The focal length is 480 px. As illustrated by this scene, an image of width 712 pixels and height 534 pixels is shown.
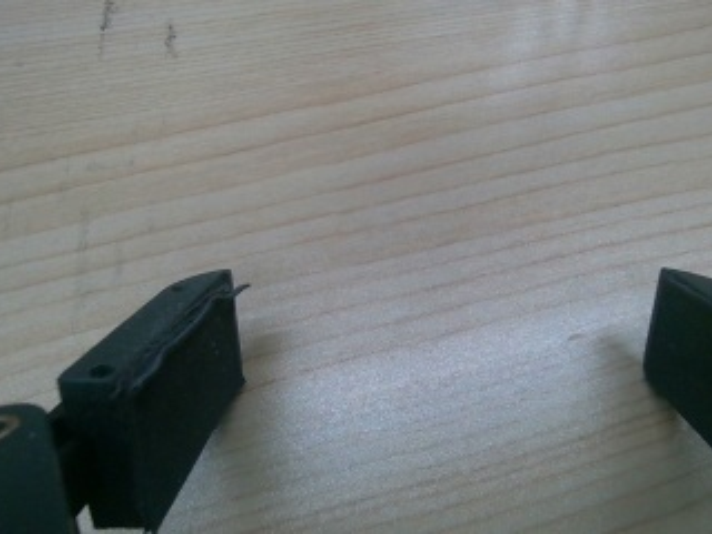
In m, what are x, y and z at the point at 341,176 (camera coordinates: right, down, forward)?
(-0.003, -0.023, 0.126)

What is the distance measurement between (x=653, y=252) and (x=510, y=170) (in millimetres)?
40

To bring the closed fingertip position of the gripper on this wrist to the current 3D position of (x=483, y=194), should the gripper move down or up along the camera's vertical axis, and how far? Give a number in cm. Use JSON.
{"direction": "up", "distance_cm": 2.5}

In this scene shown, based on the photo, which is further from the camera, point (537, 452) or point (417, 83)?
point (417, 83)

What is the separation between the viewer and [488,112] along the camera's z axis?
0.435ft

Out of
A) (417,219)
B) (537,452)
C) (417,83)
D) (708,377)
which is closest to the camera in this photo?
(708,377)

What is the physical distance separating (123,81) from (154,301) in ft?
0.33

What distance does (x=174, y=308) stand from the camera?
75 millimetres

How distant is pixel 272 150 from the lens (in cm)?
13.2

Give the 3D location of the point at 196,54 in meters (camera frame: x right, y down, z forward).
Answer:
(-0.049, -0.066, 0.151)

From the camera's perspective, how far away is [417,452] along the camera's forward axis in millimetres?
95

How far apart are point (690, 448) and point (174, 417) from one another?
3.77 inches

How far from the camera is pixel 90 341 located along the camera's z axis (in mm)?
111

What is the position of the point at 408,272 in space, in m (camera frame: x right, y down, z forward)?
(0.013, 0.001, 0.113)

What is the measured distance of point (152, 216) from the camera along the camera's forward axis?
12.5 cm

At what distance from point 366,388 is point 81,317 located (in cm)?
6.7

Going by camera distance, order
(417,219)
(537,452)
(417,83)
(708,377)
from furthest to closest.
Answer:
(417,83) → (417,219) → (537,452) → (708,377)

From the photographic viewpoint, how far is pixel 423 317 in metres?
0.11

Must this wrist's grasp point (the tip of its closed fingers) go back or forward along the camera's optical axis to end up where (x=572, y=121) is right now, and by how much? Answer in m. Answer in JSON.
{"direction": "forward", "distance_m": 0.018}

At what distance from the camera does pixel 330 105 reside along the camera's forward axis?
13.8cm

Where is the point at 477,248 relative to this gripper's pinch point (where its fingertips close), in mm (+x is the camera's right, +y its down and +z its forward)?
(11, -11, 3)

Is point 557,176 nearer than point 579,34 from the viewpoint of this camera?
Yes

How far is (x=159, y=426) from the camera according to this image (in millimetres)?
65

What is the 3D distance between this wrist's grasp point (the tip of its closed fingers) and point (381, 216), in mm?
24

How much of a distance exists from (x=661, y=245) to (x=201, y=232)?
0.11 meters

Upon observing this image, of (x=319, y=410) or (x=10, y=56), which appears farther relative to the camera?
(x=10, y=56)

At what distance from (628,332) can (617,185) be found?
40mm
